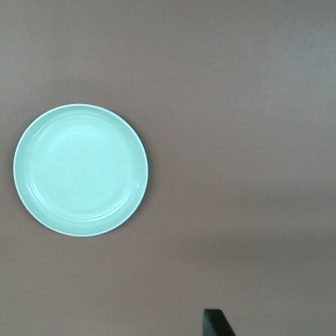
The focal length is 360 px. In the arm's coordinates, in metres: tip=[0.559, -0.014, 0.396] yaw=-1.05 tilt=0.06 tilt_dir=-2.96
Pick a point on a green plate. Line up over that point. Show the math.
Green plate: pixel (82, 170)
Where the gripper would land: (120, 180)
Gap right in the image ≈ -0.059 m
Gap up in the image ≈ 0.016 m
Image right, in the arm's axes = (cos(yaw), sin(yaw)) = (cos(-1.05), sin(-1.05)) = (0.498, -0.867)
Image up, in the arm's axes = (-sin(yaw), cos(yaw)) = (0.867, 0.498)
Move = gap right × image right + gap up × image up = -0.059 × (0.498, -0.867) + 0.016 × (0.867, 0.498) = (-0.016, 0.059) m
Goal = tip + move = (0.559, -0.014) + (-0.016, 0.059) = (0.543, 0.045) m
Length of the move = √((-0.016)² + 0.059²) = 0.061 m
Lined up already (within 0.02 m)? 0.061 ≥ 0.02, so no
